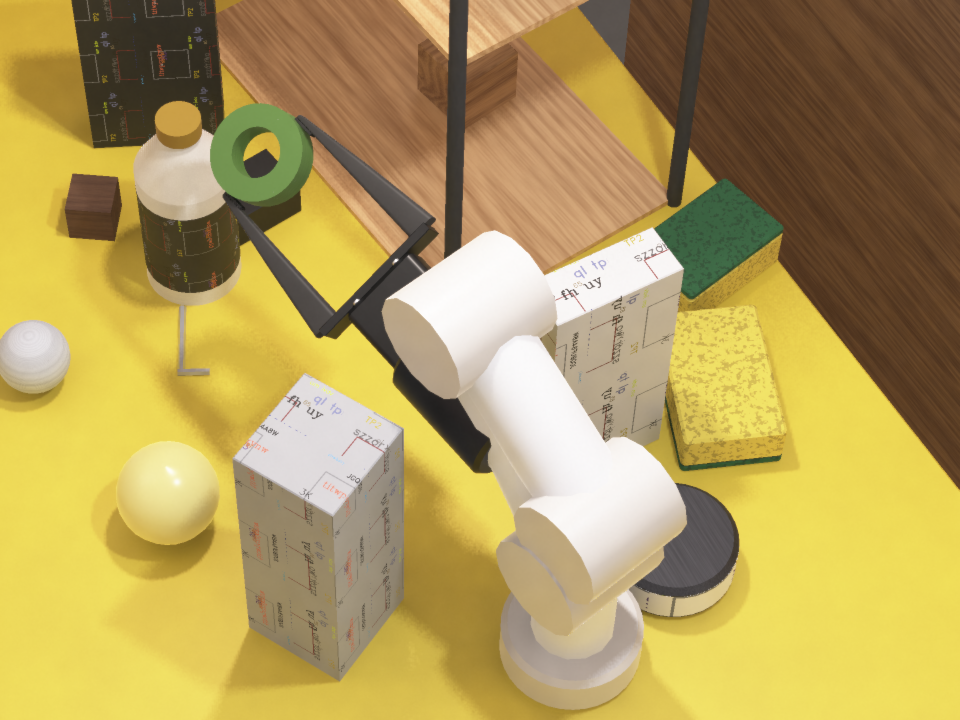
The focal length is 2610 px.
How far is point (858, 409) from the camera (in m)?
1.78
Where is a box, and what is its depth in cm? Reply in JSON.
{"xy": [322, 524], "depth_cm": 149.9}
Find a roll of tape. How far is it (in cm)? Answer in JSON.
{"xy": [235, 145], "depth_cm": 161.1}
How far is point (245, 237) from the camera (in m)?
1.84
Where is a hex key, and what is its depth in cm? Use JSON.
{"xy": [182, 348], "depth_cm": 178.7}
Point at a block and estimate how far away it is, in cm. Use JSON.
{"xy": [93, 207], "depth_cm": 181.9}
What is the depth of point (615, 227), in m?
1.85
